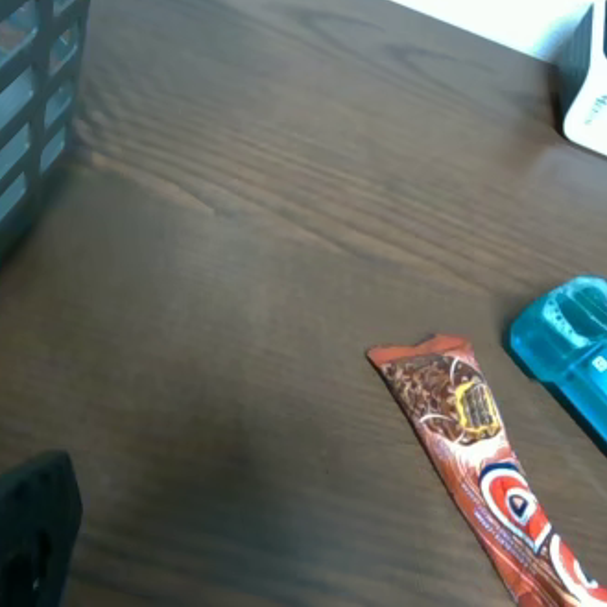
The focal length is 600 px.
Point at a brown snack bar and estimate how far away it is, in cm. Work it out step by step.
Location: (432, 375)
Opposite edges: (454, 501), (517, 463)
Size in pixels = sqrt((517 - 454)^2 + (501 - 463)^2) = 74 px
Actual size ≈ 3.1 cm
Depth = focal length * actual size / size in pixels = 600 * 3.1 / 74 = 25.1 cm
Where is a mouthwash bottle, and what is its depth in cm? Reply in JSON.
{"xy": [583, 347], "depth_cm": 29.1}
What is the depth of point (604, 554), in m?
0.260
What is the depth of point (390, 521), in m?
0.237
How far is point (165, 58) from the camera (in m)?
0.378
